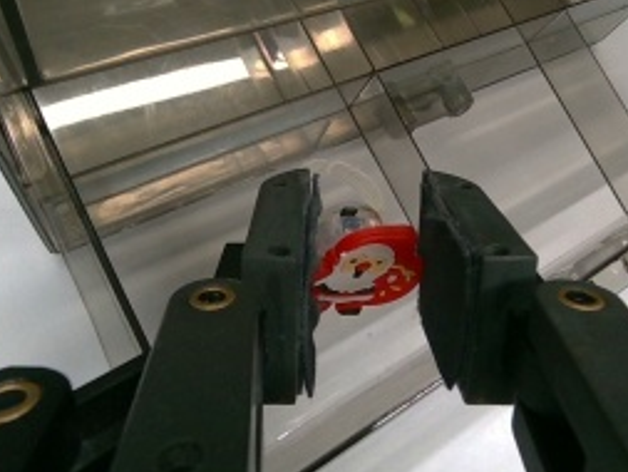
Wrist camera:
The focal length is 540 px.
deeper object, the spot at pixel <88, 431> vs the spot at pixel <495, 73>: the spot at pixel <495, 73>
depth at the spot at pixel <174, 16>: 84 mm
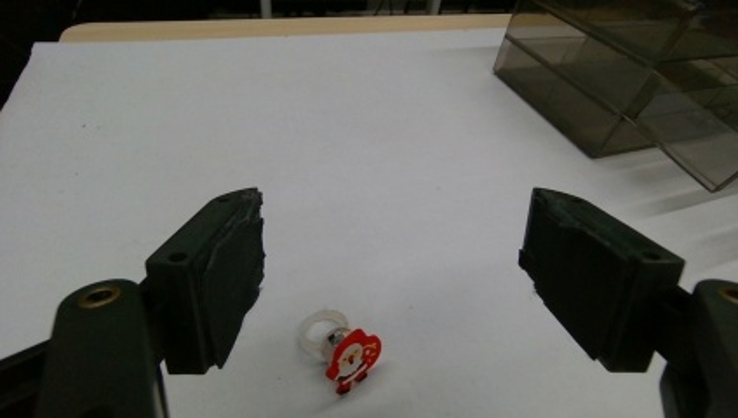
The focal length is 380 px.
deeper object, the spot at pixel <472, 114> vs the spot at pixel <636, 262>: the spot at pixel <472, 114>
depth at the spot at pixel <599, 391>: 157 mm
